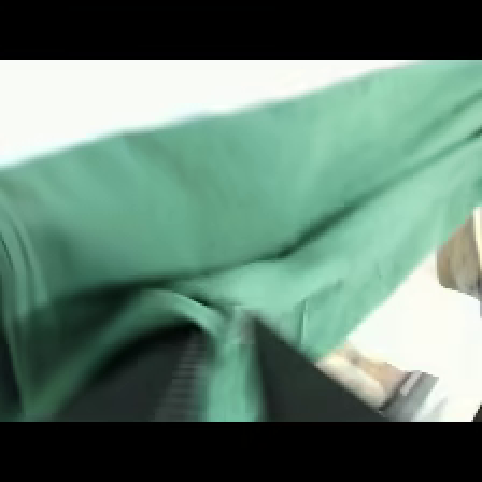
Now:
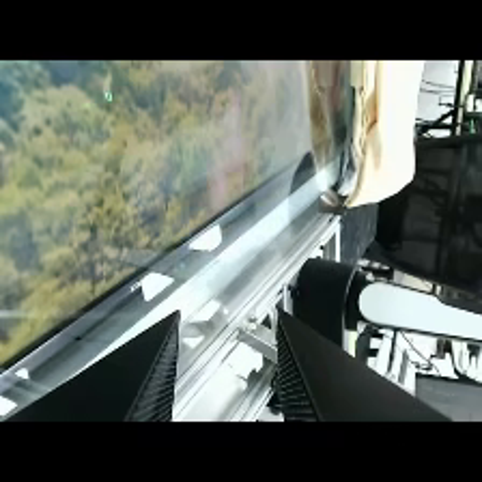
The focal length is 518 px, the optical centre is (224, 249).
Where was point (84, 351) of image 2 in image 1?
out of view
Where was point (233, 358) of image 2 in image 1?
out of view
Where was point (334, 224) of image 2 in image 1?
out of view
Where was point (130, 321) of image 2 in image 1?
out of view
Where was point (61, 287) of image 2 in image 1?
out of view
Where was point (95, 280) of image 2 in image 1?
out of view
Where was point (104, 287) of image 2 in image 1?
out of view
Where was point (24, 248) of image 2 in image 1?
out of view
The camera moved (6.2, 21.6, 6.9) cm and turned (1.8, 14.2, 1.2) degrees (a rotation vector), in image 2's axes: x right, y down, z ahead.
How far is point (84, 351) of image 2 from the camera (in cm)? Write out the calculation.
Same point in image 1: out of view, so can't triangulate
Depth by eye ≈ 38.4 cm
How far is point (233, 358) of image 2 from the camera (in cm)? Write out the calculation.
Same point in image 1: out of view, so can't triangulate
Depth by eye ≈ 57.9 cm
